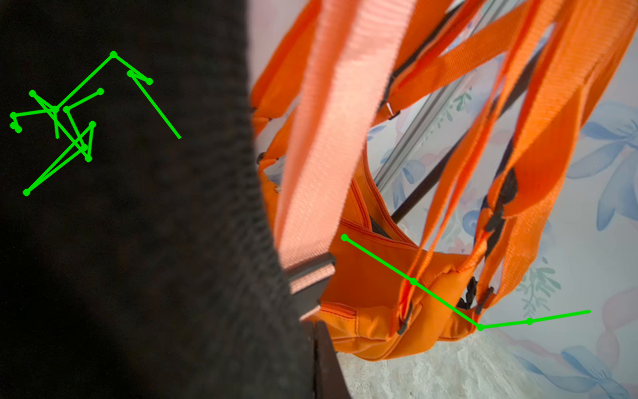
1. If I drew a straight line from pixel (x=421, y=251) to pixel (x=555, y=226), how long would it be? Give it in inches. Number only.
18.0
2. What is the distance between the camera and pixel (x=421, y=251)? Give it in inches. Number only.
6.2
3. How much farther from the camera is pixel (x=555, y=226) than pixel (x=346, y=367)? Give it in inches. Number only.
2.8
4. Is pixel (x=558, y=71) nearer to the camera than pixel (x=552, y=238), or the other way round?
pixel (x=558, y=71)
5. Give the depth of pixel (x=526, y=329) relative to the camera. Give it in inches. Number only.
19.4
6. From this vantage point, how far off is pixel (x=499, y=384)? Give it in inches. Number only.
16.5
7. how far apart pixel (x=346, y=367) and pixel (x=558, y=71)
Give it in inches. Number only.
15.3
